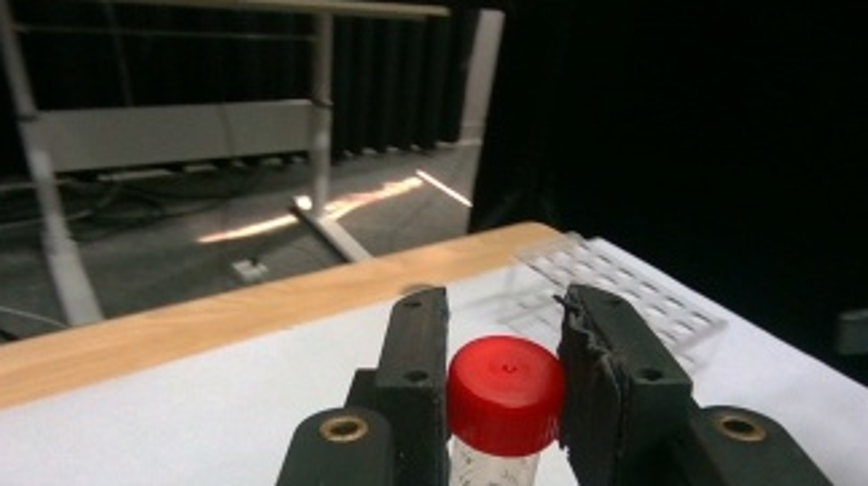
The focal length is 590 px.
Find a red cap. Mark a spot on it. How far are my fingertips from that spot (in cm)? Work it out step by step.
Where the fingertips would meet: at (501, 356), depth ≈ 11.4 cm
Red cap: at (503, 374), depth ≈ 9.5 cm
Forward = object depth - fingertip depth = 9.5 - 11.4 = -1.9 cm
Right of the fingertips ≈ -0.1 cm
Down from the fingertips ≈ 0.2 cm
Distance = √(forward² + right² + down²) = √((-1.9)² + (-0.1)² + 0.2²) = 1.9 cm
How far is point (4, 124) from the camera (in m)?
1.719
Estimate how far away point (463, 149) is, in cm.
278.1
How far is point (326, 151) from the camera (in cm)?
181.4
